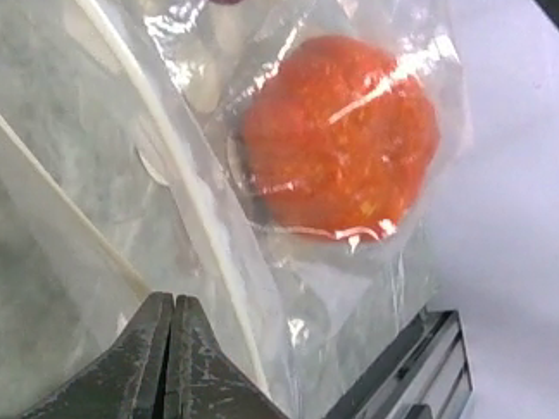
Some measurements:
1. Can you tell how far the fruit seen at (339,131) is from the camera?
240 millimetres
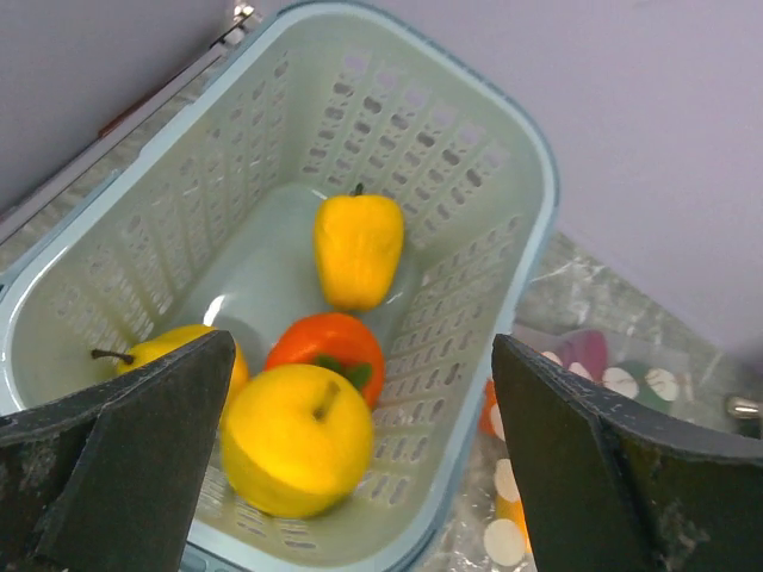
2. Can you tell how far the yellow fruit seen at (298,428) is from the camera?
236 millimetres
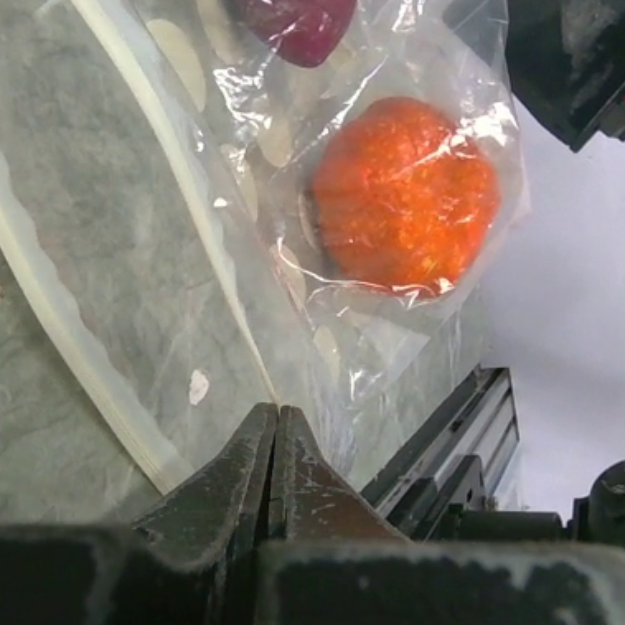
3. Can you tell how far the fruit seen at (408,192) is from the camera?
238 millimetres
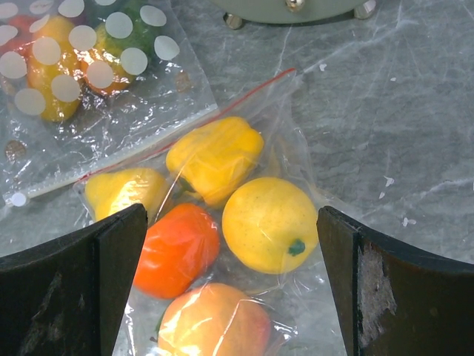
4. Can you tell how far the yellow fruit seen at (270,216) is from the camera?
216 millimetres
